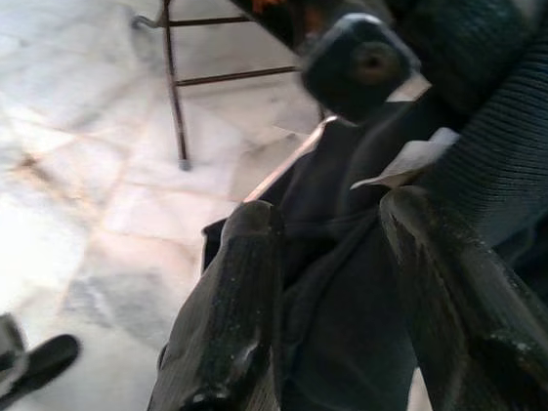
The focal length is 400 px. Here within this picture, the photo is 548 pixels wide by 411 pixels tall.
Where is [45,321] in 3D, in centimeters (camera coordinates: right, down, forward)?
(-47.0, 23.9, 81.6)

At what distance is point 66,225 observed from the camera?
92.1 centimetres

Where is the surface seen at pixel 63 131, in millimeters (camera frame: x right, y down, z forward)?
(-554, -196, 1034)

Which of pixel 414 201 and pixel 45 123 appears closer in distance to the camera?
pixel 414 201

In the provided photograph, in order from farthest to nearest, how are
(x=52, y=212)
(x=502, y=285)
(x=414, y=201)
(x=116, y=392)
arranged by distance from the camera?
(x=52, y=212), (x=116, y=392), (x=414, y=201), (x=502, y=285)

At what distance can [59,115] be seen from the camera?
3.459 ft

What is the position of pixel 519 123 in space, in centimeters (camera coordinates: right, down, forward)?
(5.6, -1.9, 9.0)

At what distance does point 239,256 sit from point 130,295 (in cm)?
88.3

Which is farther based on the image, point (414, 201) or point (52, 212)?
point (52, 212)

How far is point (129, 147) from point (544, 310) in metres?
1.093

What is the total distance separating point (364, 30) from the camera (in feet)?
0.246

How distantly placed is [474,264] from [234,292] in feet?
0.129

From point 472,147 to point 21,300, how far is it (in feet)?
3.125

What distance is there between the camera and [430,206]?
83 mm

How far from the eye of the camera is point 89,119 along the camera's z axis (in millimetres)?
1068

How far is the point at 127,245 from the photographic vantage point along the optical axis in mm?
926

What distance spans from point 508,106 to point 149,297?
0.886 m

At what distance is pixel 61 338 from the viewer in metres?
0.796

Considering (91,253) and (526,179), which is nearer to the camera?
(526,179)

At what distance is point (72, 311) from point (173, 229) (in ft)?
0.906

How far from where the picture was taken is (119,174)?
3.308 feet

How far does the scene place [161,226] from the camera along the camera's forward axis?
37.99 inches

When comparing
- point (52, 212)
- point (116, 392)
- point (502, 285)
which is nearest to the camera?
point (502, 285)
